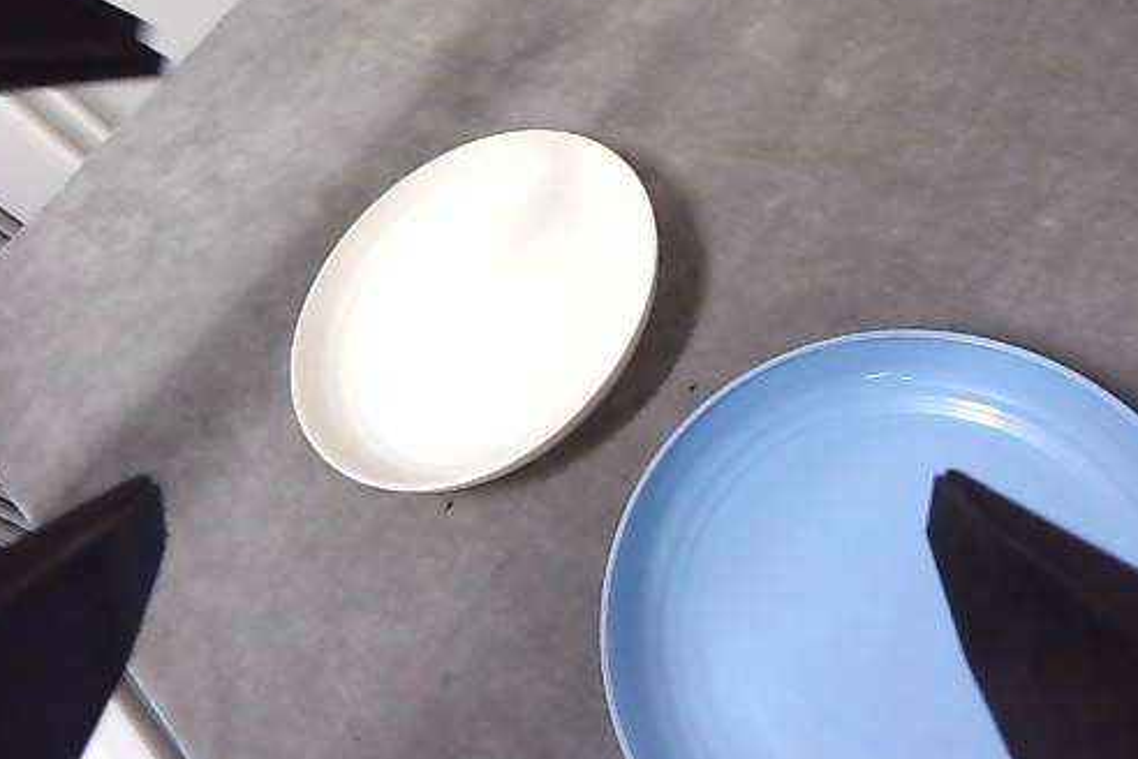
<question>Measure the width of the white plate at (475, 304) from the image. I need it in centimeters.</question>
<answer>19.7cm</answer>
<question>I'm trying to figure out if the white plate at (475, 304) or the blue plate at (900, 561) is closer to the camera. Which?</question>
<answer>the blue plate</answer>
